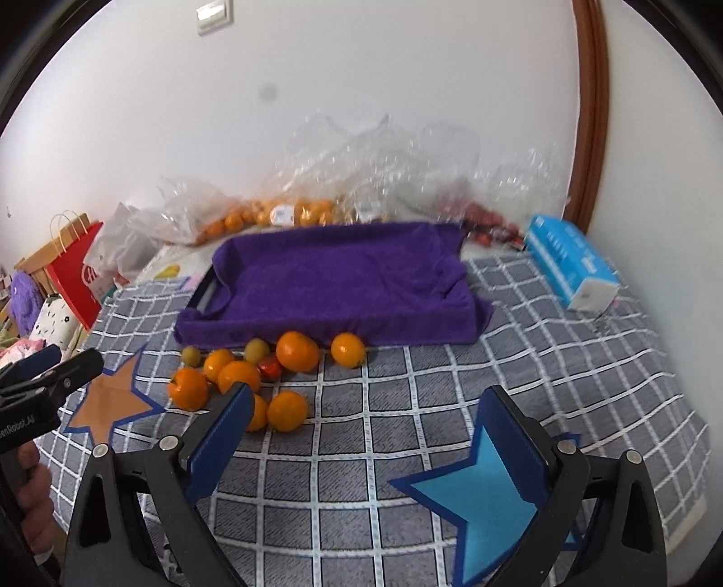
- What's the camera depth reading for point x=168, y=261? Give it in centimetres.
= 45
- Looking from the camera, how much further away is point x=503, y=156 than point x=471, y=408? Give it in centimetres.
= 25
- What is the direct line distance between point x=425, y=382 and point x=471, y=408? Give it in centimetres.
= 5
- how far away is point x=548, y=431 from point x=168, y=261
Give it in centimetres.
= 65
